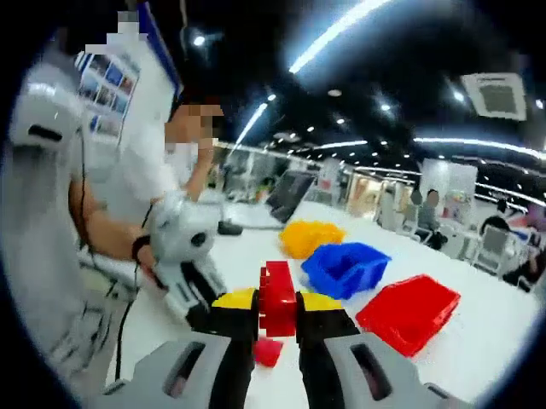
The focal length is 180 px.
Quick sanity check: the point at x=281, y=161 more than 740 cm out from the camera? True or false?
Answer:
False
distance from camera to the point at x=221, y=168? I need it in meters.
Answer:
I'd estimate 1.323 m.
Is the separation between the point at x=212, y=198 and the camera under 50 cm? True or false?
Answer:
False
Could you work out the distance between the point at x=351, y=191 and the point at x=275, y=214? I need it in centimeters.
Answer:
~556.3 cm
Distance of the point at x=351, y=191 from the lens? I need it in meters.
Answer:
The point at x=351, y=191 sits about 5.727 m away.
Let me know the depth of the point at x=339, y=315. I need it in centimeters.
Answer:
It's roughly 7.1 cm from the lens.
